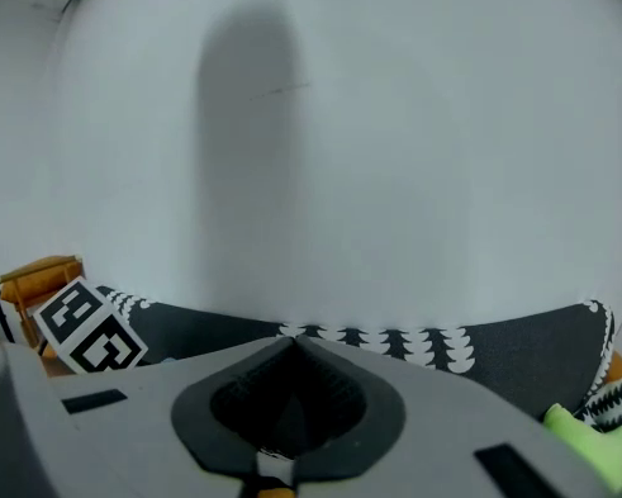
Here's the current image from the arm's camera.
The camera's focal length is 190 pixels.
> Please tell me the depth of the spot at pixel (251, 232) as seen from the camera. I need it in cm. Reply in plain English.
The estimated depth of the spot at pixel (251, 232) from the camera is 29.9 cm.
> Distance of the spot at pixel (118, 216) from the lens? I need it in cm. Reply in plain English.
The camera is separated from the spot at pixel (118, 216) by 36.7 cm.
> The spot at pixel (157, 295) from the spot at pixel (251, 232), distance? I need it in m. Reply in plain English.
The real-world distance between the spot at pixel (157, 295) and the spot at pixel (251, 232) is approximately 0.343 m.
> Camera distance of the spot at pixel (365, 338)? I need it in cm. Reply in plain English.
In this image, the depth of the spot at pixel (365, 338) is roughly 28.2 cm.
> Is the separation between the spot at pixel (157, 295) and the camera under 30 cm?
No
